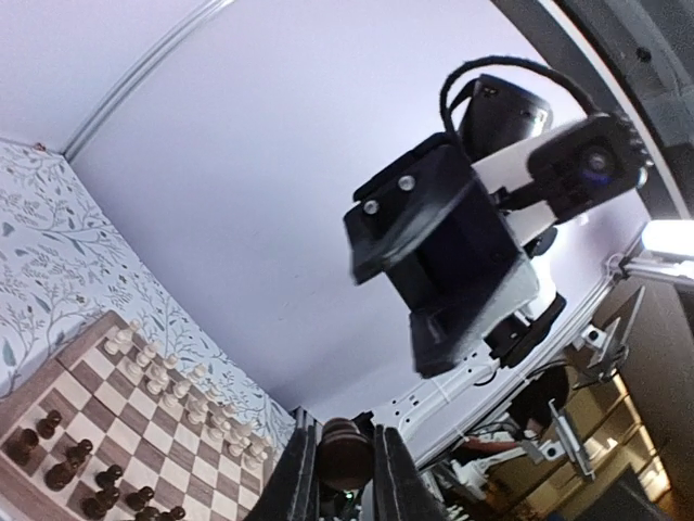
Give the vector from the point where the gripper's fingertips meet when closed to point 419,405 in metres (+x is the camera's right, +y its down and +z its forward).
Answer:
(0.102, 0.153, 0.375)

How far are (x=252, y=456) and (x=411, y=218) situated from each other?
411 millimetres

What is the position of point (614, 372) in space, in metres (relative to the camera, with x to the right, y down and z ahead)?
(0.479, 0.209, 0.512)

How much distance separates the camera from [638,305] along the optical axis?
1.894ft

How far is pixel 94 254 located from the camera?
1.586 ft

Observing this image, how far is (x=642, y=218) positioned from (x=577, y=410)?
3679 mm

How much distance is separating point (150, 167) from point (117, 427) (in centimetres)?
53.8

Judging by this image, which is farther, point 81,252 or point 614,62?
point 614,62

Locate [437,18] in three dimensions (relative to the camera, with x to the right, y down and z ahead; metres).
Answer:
(0.201, -0.505, 0.666)

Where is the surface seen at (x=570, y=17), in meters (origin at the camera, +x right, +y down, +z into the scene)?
(1.549, -1.616, 1.837)

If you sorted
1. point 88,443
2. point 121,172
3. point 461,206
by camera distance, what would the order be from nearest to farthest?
point 461,206 < point 88,443 < point 121,172

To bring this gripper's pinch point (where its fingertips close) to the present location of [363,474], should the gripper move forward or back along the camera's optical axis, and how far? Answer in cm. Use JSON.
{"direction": "back", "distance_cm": 2.5}

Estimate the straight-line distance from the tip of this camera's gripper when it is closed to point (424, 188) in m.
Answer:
0.095

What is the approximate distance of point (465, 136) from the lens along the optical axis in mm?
235

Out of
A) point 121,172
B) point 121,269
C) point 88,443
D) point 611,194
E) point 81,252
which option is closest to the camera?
point 611,194

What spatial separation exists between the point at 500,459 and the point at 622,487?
2707 mm

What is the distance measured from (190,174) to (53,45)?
35.9 centimetres

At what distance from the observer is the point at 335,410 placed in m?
0.714

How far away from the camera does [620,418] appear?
3.299 m

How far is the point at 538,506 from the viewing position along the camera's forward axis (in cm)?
316.7

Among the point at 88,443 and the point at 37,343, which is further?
the point at 37,343

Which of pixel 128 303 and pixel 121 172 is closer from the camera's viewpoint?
pixel 128 303

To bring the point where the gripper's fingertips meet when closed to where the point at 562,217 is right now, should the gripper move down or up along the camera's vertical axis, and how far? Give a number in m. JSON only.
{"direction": "up", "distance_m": 0.069}

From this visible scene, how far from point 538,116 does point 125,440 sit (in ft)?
1.380

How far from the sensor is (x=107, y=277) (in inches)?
18.67

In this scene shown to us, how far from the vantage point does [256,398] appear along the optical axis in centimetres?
59.6

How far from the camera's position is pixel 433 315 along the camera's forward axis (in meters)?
0.171
